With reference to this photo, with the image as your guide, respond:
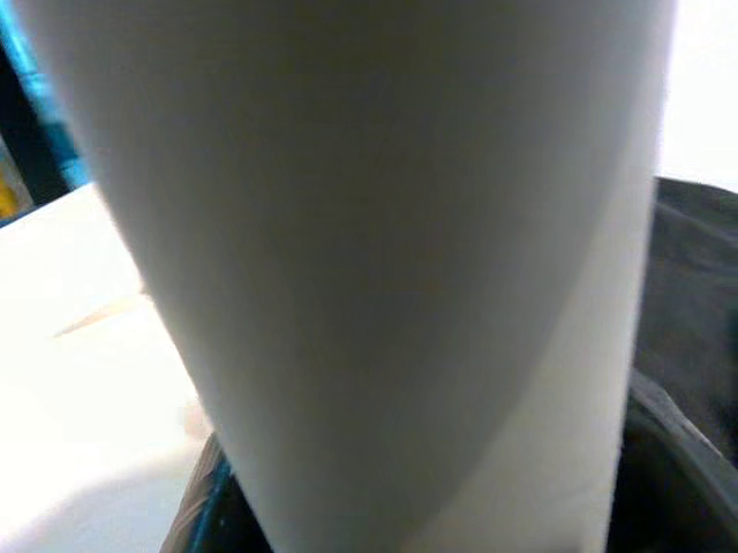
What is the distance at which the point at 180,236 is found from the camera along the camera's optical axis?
4.4 cm

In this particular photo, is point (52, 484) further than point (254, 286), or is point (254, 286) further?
point (52, 484)

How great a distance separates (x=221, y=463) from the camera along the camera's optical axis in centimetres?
6.3

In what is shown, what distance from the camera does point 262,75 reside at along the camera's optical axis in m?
0.035

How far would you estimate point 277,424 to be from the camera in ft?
0.169

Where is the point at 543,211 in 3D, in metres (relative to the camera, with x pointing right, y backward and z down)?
(0.016, -0.042, -0.005)

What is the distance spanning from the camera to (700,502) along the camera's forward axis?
2.18 inches

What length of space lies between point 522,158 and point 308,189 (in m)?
0.019

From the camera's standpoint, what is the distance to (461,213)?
40 mm

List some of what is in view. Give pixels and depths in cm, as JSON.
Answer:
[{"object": "leg", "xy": [381, 232], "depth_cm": 3.9}]

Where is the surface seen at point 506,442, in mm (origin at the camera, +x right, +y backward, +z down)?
(15, -52, 19)

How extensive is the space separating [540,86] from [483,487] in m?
0.043

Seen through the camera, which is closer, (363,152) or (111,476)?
(363,152)

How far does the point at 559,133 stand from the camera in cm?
4.0

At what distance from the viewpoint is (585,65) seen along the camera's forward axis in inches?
1.53

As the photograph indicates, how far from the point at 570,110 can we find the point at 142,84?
0.119ft

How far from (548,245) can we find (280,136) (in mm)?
26
